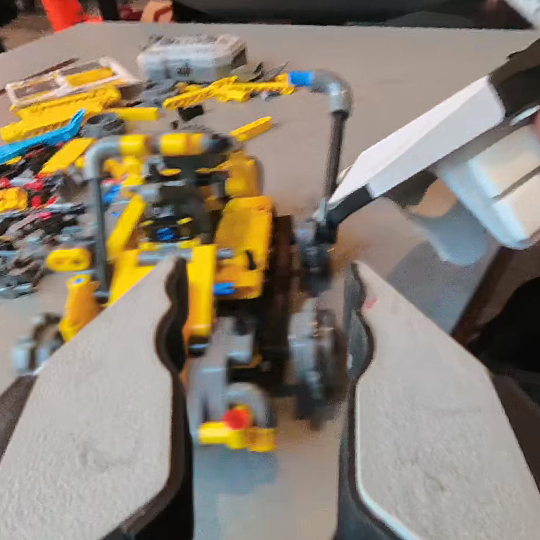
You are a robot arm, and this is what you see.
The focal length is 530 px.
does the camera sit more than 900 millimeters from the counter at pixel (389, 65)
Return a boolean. false
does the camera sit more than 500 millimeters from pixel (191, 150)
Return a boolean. false
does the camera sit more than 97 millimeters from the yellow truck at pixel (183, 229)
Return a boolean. true
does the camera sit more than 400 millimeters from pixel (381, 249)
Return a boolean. false
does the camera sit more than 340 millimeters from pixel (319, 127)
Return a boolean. true
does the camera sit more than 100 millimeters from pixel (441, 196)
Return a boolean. true
